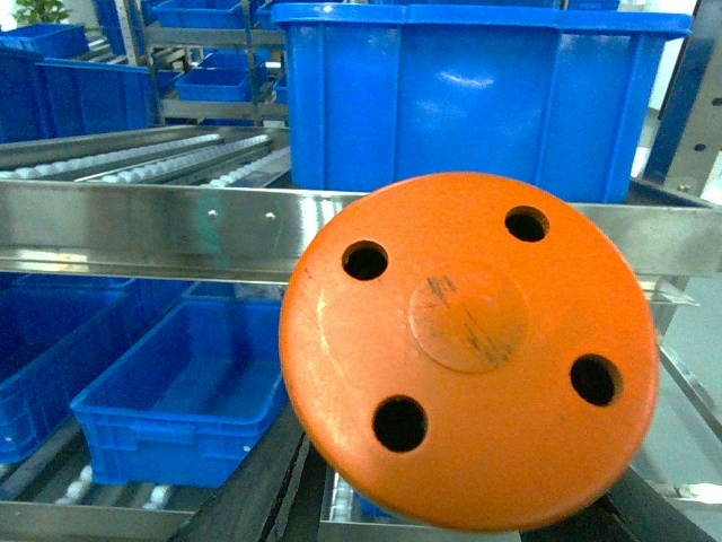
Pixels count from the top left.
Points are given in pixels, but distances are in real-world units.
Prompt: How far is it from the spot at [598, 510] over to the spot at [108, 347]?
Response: Around 118.8 centimetres.

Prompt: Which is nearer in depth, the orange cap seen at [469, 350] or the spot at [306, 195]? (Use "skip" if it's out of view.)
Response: The orange cap seen at [469, 350].

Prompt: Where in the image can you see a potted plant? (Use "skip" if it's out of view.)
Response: skip

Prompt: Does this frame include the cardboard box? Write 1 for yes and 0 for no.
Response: 0

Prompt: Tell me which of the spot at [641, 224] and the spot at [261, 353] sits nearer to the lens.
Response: The spot at [641, 224].

